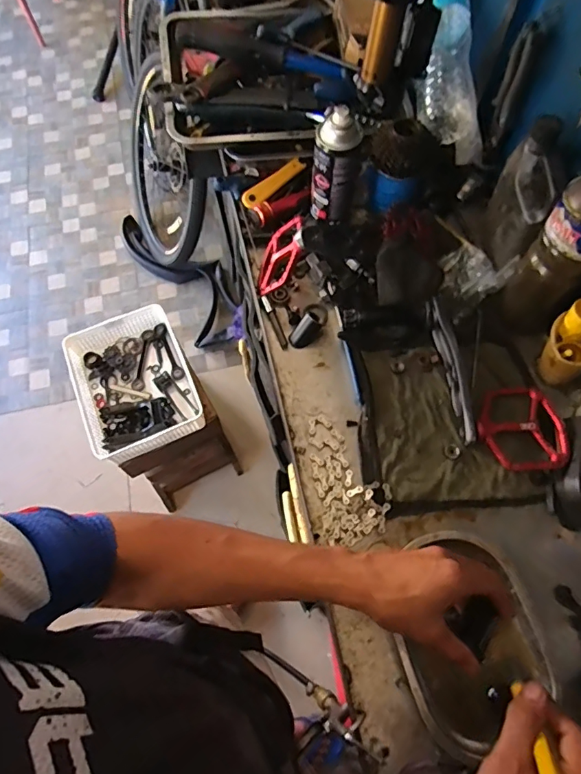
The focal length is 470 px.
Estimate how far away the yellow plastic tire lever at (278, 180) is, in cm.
75.5
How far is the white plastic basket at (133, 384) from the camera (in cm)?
111.9
